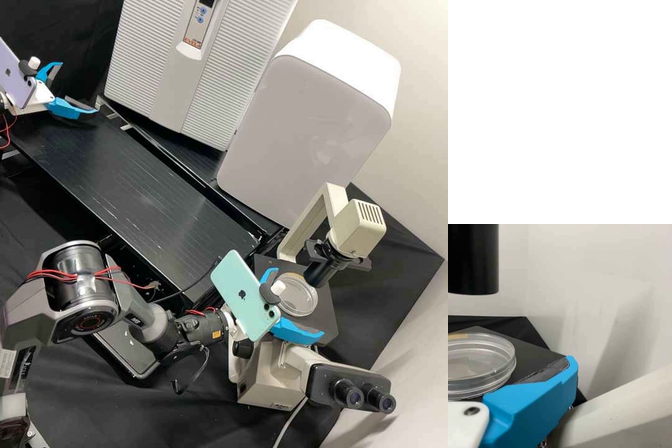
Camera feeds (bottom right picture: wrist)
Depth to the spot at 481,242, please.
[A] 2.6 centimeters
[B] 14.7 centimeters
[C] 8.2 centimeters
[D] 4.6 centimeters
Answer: B
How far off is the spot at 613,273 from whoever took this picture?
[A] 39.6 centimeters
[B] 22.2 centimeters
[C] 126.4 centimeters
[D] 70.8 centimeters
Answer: A
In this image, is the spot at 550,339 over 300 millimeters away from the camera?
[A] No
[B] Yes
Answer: B
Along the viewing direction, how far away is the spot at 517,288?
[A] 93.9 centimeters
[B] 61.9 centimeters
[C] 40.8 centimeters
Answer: A
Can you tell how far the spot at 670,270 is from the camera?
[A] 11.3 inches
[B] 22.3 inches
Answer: A
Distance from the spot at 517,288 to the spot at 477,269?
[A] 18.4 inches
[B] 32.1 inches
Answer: B
